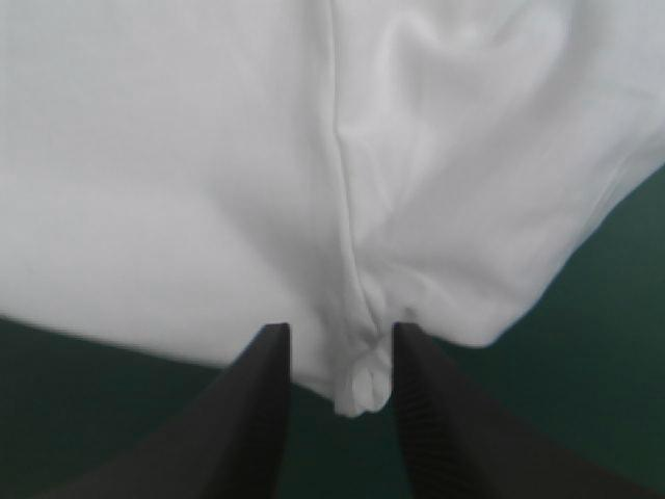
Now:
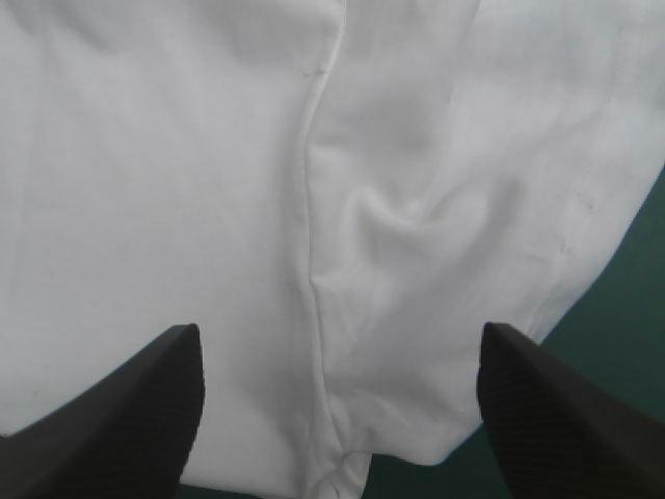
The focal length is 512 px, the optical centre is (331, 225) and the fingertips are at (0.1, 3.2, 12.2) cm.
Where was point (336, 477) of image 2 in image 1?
[369, 359]
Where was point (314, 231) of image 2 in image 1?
[342, 67]
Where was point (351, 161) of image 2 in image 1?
out of view
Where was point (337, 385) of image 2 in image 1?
[369, 259]
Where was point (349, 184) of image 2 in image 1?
[389, 10]
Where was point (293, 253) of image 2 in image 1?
[316, 96]
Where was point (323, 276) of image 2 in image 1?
[352, 125]
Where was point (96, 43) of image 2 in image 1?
out of view
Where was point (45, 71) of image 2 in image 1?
out of view
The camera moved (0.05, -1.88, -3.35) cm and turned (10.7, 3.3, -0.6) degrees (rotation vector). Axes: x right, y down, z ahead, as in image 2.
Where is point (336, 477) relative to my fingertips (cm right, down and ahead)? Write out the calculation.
In image 1: (369, 359)
Lens distortion: small
With the camera's turn undone = (369, 359) rotated by (-10.7, -3.3, 0.6) degrees = (339, 468)
Shift in y = 468 - 477 = -9 px, too small to triangulate
Estimated depth ≈ 19.8 cm
Right of the camera = (x - centre x) · depth / focal length = (336 - 331) · 19.8 / 512 = 0.2 cm
Down from the camera = (y - centre y) · depth / focal length = (477 - 225) · 19.8 / 512 = 9.7 cm
Offset = (right, down, depth) - fingertips = (0.2, 9.7, 19.8) - (0.1, 3.2, 12.2) = (0.1, 6.5, 7.6) cm
Between the fingers? no
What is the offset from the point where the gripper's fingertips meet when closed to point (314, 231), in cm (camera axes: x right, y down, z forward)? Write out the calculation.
In image 1: (342, 67)
Lens distortion: small
With the camera's turn undone = (342, 67) rotated by (-10.7, -3.3, 0.6) degrees = (314, 167)
Shift in y = 167 - 231 = -64 px
Pixels from centre = 167 - 225 = -58 px
Depth = (focal length · move down - pixels from centre · move ahead) / shift = (512 · (-1.88) - (-58) · (-3.35)) / (-64) = (-962.56 - 194.3) / (-64) = -1156.86 / (-64) = 18.1 cm
Right of the camera = (x - centre x) · depth / focal length = (314 - 331) · 18.1 / 512 = -0.6 cm
Down from the camera = (y - centre y) · depth / focal length = (231 - 225) · 18.1 / 512 = 0.2 cm
Offset = (right, down, depth) - fingertips = (-0.6, 0.2, 18.1) - (0.1, 3.2, 12.2) = (-0.7, -3.0, 5.9) cm
Between the fingers? no
